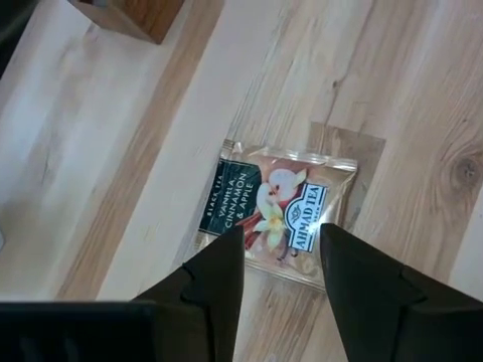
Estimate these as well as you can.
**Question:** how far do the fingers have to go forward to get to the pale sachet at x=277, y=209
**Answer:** 0.06 meters

